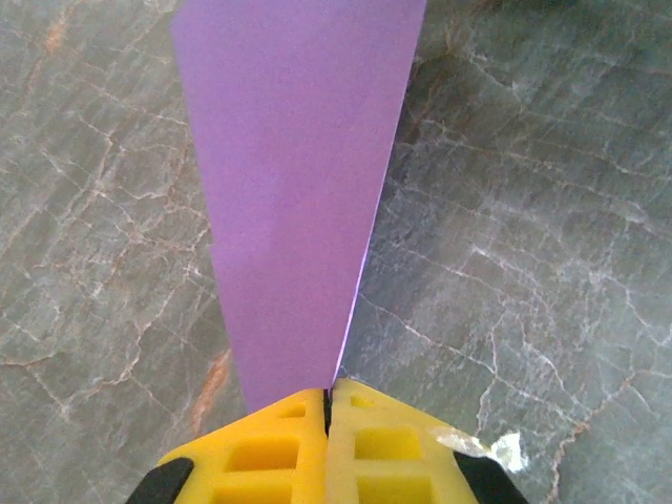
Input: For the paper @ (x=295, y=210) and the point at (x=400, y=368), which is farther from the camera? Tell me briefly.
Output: I think the paper @ (x=295, y=210).
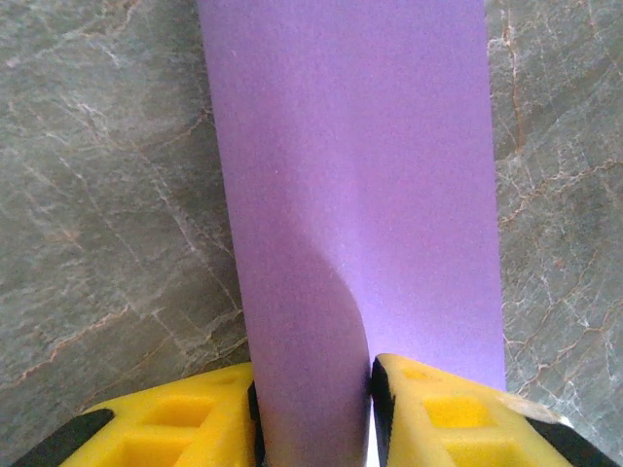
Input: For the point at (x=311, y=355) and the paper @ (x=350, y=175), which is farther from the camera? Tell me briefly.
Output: I think the paper @ (x=350, y=175).
